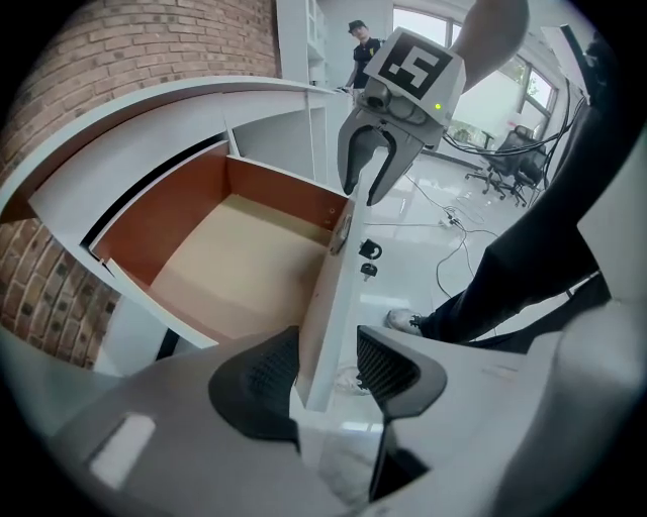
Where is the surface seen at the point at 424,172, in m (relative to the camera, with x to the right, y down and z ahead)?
(1.232, -1.048, 1.569)

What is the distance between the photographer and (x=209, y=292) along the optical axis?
0.691 ft

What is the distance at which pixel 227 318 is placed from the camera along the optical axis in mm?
200

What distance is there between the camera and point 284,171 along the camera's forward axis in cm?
27.1

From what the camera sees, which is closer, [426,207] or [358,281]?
[358,281]

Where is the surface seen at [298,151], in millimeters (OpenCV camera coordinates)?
(-137, -522, 670)

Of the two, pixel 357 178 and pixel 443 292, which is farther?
pixel 443 292

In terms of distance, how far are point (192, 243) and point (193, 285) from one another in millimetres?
90

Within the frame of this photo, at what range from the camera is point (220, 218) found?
289 millimetres

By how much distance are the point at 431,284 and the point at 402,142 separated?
0.77 m

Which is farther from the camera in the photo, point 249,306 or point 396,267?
point 396,267

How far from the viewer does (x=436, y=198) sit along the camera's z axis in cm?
118.8

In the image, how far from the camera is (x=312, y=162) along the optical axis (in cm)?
70.0

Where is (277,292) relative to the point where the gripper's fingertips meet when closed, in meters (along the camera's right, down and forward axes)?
(-0.090, 0.010, 0.136)

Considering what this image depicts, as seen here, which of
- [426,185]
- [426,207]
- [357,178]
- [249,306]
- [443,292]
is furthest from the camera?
[426,185]

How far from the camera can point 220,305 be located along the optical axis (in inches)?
8.13

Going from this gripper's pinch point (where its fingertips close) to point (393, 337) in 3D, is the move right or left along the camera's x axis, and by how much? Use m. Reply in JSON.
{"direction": "right", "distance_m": 0.030}

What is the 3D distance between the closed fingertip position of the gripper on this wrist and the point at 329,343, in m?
0.02

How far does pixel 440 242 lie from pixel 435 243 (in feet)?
0.16

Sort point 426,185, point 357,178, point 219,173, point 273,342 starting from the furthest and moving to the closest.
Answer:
point 426,185
point 219,173
point 357,178
point 273,342

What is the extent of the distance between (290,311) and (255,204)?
0.857 ft

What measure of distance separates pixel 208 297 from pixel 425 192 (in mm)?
1685

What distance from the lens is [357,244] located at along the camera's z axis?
0.14 m

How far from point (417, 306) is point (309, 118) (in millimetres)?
981

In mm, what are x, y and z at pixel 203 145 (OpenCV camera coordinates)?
(-275, -247, 240)

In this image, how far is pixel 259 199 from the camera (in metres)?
0.33

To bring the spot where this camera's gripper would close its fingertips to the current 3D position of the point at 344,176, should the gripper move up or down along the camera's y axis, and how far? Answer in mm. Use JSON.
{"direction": "up", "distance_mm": 163}
